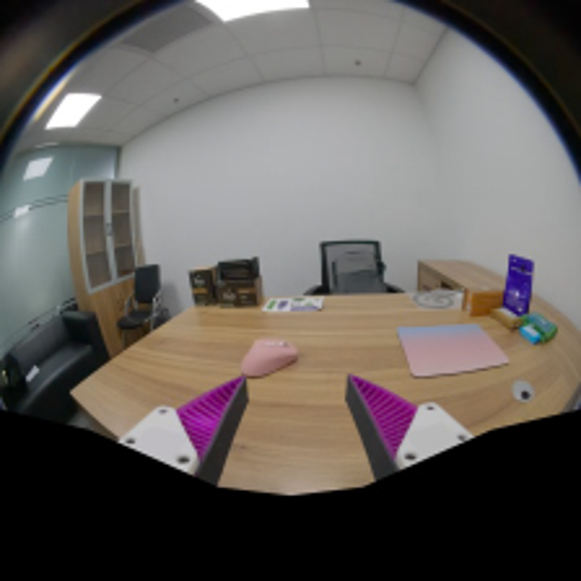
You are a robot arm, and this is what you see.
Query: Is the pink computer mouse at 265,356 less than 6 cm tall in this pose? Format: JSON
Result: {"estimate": true}
